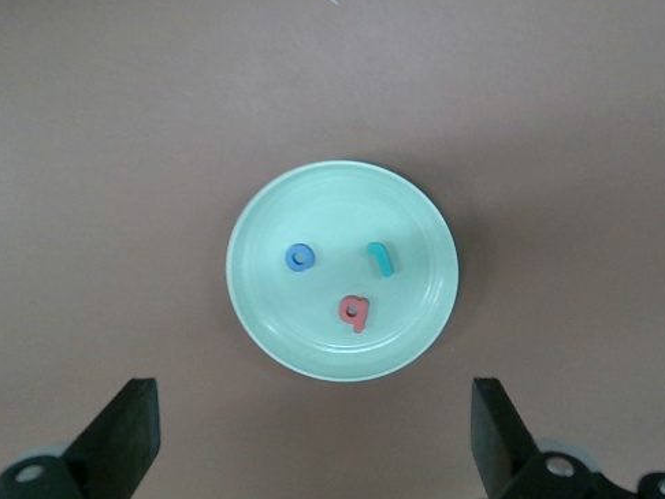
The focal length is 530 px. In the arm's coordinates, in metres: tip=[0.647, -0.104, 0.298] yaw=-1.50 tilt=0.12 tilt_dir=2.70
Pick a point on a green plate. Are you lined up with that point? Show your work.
Green plate: at (378, 238)
Going straight down, the gripper lands at: (359, 194)
Error right in the image ≈ 0.016 m
Error up in the image ≈ -0.040 m
Image right, in the arm's axes = (cos(yaw), sin(yaw)) = (cos(-1.50), sin(-1.50)) = (0.071, -0.997)
Image up, in the arm's axes = (-sin(yaw), cos(yaw)) = (0.997, 0.071)
Move = error right × image right + error up × image up = 0.016 × (0.071, -0.997) + (-0.040) × (0.997, 0.071) = (-0.039, -0.019) m
New position = tip + move = (0.647, -0.104) + (-0.039, -0.019) = (0.608, -0.123) m
Length of the move = √((-0.039)² + (-0.019)²) = 0.043 m
Lined up (within 0.02 m)? 0.043 ≥ 0.02, so no
